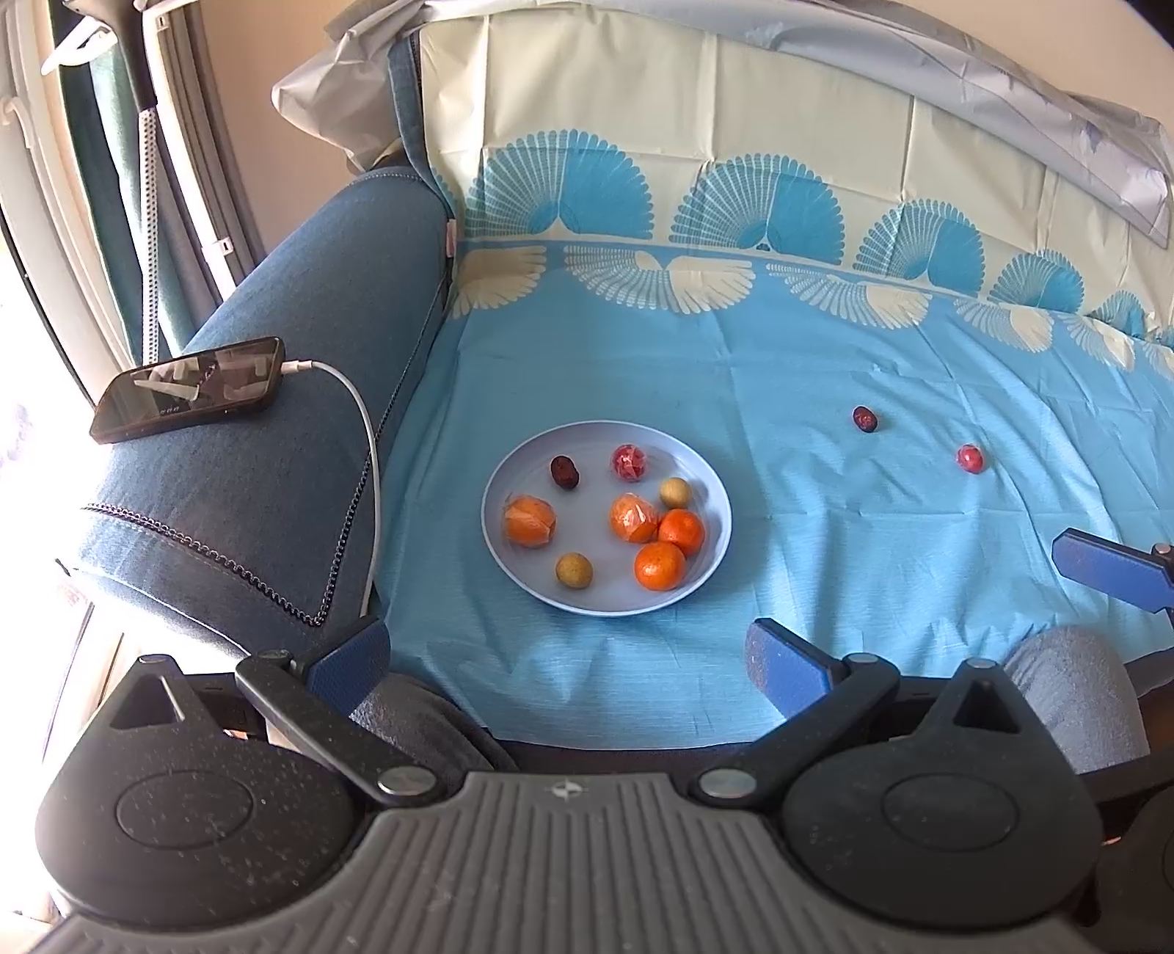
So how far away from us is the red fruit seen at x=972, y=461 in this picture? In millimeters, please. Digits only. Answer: 467
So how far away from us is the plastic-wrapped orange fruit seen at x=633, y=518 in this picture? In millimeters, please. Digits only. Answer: 417
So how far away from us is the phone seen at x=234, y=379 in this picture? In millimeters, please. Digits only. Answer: 326
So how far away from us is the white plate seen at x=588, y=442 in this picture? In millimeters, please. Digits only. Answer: 496
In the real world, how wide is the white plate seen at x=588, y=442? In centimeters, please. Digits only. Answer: 19.9
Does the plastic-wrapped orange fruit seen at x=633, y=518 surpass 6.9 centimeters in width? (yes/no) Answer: no
